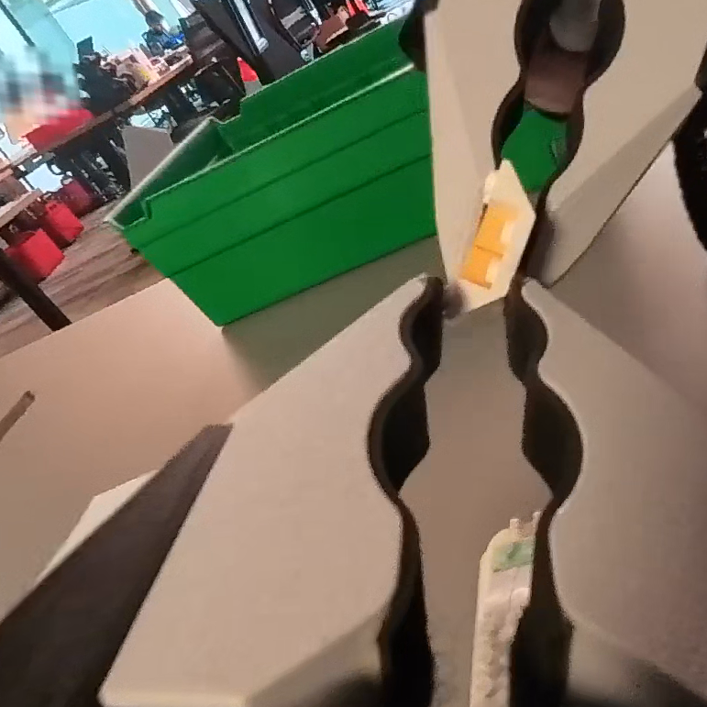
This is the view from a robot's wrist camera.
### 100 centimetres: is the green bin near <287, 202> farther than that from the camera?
no

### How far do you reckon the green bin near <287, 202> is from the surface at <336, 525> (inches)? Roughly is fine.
I get 16 inches.

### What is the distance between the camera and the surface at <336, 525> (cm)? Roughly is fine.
That's 8 centimetres.

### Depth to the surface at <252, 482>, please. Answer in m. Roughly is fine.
Maybe 0.09 metres.

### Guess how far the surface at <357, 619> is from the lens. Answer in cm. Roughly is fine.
I'd estimate 7 centimetres.

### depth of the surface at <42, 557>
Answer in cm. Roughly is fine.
I'd estimate 42 centimetres.

